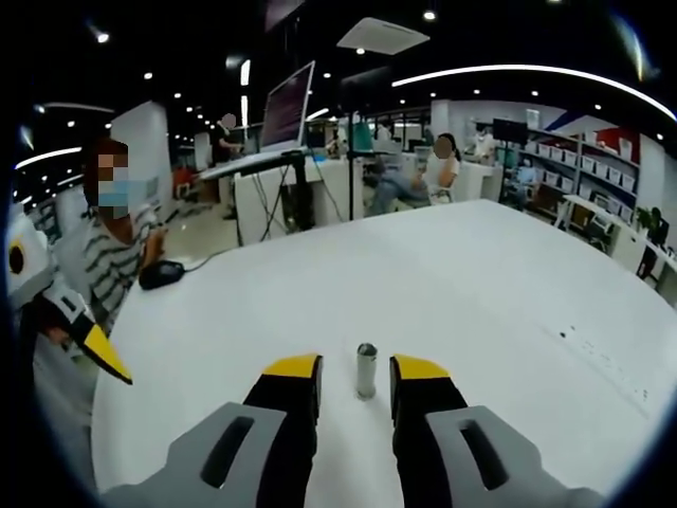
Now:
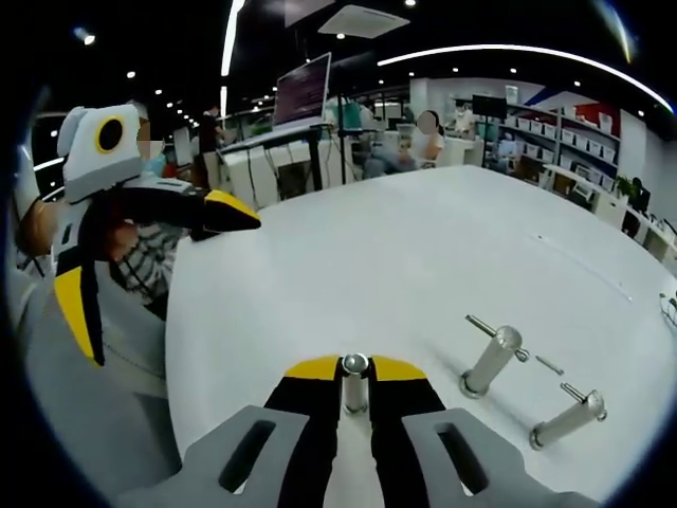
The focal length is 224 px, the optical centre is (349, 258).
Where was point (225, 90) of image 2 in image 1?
[246, 100]
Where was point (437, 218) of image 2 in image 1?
[416, 303]
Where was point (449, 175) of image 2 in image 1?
[456, 216]
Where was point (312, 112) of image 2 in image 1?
[291, 135]
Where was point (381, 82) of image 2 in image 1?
[402, 101]
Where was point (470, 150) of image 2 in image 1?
[488, 177]
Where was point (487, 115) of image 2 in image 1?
[507, 141]
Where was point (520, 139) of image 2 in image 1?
[540, 166]
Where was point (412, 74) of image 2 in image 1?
[433, 95]
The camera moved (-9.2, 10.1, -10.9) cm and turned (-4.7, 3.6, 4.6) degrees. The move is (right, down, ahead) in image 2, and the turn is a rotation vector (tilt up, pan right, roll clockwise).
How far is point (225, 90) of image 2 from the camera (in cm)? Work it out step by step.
Same point in image 1: (246, 100)
Lens distortion: too large to triangulate
Estimated depth: about 343.9 cm
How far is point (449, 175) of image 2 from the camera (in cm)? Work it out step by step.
Same point in image 1: (456, 216)
Lens distortion: too large to triangulate
Estimated depth: about 69.4 cm
